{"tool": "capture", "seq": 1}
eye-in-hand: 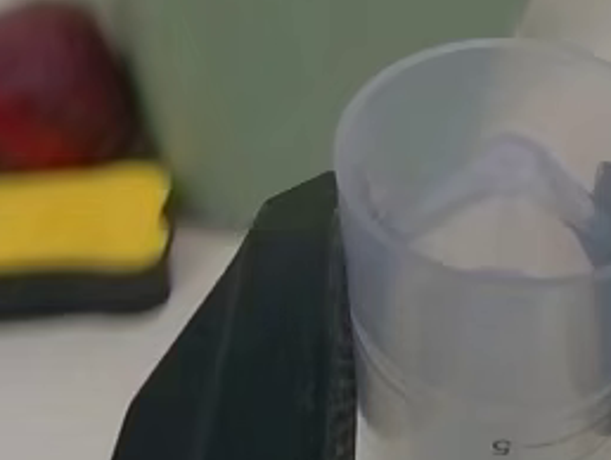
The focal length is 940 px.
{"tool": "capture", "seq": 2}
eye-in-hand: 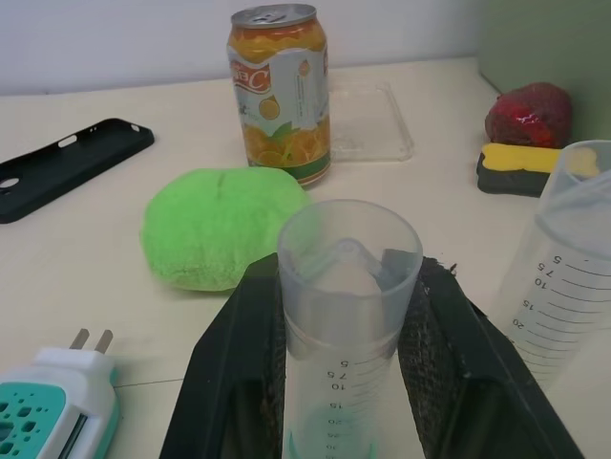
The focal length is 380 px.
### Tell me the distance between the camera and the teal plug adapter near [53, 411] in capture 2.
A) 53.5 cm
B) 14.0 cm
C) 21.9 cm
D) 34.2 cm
B

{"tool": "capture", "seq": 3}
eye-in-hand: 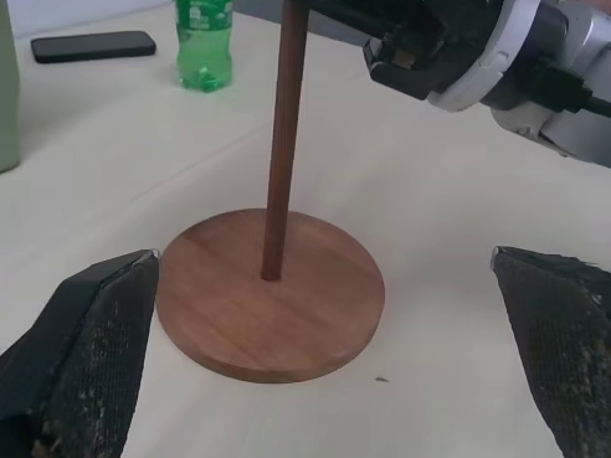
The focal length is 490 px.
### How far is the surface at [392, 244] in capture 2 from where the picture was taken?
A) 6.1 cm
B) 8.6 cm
B

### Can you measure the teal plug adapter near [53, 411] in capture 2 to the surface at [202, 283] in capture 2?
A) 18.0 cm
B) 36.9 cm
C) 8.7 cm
C

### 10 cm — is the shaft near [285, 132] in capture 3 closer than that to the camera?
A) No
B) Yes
A

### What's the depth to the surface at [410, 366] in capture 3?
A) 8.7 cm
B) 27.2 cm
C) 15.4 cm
B

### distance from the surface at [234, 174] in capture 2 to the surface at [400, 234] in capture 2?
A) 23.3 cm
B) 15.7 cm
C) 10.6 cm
B

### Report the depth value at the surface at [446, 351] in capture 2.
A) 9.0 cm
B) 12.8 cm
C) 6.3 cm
C

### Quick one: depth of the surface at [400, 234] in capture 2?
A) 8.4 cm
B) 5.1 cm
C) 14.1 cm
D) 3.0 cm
A

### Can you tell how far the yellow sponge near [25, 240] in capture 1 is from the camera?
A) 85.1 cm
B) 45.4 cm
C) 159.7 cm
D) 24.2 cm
D

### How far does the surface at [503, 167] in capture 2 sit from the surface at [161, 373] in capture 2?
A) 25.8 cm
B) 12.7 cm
A

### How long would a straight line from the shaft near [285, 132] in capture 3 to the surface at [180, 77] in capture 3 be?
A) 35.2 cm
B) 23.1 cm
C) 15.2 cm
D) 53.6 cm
A

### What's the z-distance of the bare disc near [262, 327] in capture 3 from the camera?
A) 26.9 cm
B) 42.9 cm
A

